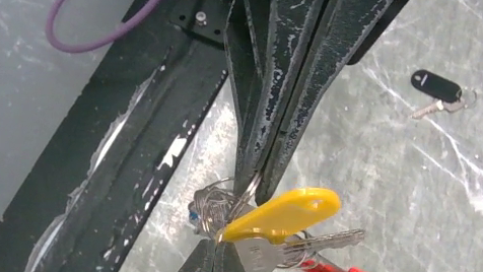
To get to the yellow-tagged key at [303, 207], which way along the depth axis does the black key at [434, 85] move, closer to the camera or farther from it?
closer

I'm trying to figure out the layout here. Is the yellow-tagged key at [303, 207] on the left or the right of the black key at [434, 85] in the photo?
left

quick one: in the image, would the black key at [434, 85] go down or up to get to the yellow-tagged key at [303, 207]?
down

